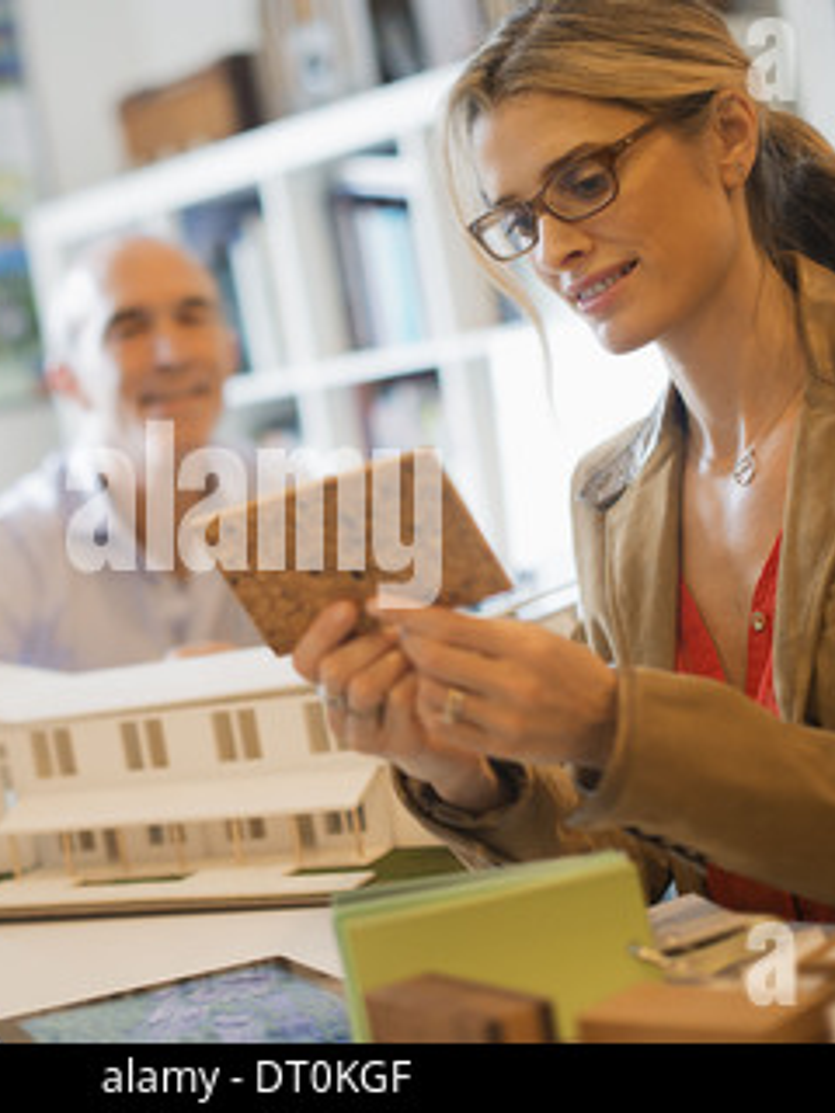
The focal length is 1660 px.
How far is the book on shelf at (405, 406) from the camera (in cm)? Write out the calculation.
Edges: (359, 412), (442, 412)
Actual size ~ 18.2 cm
Size in the image = 442 - 359 = 83 px
Depth = focal length * actual size / size in the image = 1660 * 18.2 / 83 = 364.0 cm
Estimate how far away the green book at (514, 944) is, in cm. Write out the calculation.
Edges: (343, 983), (652, 934)
Actual size ~ 16.8 cm
Size in the image = sqrt((652 - 343)**2 + (983 - 934)**2) = 313 px
Depth = focal length * actual size / size in the image = 1660 * 16.8 / 313 = 89.1 cm
